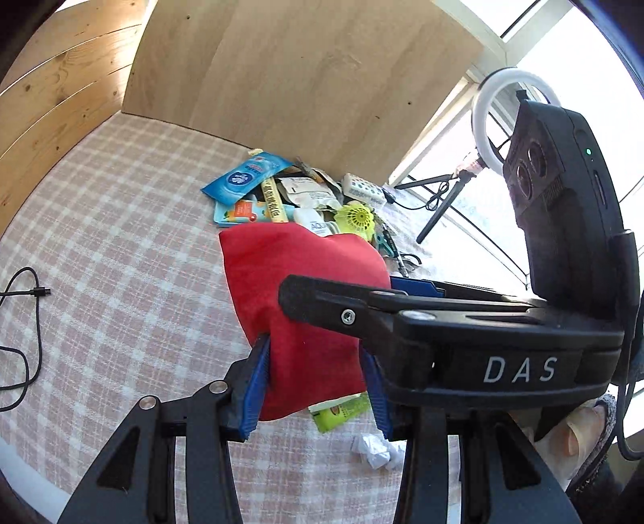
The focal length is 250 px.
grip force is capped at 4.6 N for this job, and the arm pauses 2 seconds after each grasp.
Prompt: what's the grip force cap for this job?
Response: 4.6 N

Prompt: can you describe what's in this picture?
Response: a black gripper with blue pads reaches over a checked cloth towards a red fabric item, with a pile of packets and small items behind it and wooden boards around the edge.

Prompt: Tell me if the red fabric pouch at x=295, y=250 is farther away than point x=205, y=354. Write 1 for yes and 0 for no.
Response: 0

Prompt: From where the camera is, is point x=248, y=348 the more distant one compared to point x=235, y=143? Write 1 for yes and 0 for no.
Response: 0

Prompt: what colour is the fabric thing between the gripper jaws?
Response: red

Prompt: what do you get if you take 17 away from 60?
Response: 43

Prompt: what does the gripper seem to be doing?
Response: handling a red fabric item

